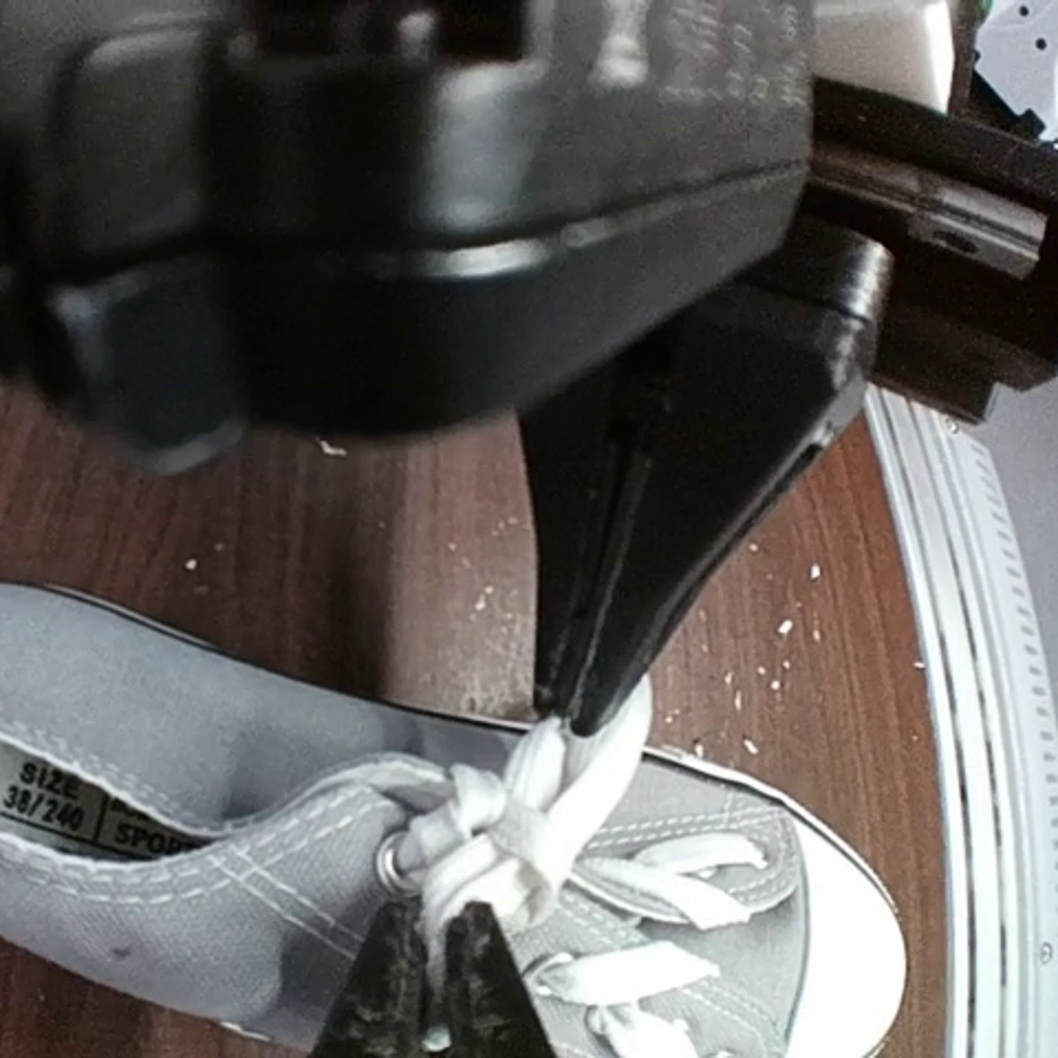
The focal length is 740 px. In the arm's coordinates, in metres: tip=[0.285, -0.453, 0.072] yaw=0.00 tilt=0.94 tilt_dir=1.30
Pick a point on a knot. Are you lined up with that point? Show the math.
Knot: pixel (492, 834)
Spot straight below the gripper: (434, 936)
Offset right in the image: about 0.007 m
Offset up in the image: about 0.015 m
Image right, in the arm's axes = (cos(yaw), sin(yaw)) = (cos(0.00), sin(0.00)) = (1.000, 0.000)
Image up, in the arm's axes = (-sin(yaw), cos(yaw)) = (0.000, 1.000)
Move = offset right * image right + offset up * image up = 0.007 * (1.000, 0.000) + 0.015 * (0.000, 1.000) = (0.007, 0.015) m
Target = tip + move = (0.285, -0.453) + (0.007, 0.015) = (0.292, -0.438) m
Distance to move = sqrt(0.007^2 + 0.015^2) = 0.017 m
Lined up (within 0.02 m)? 0.017 < 0.02, so yes
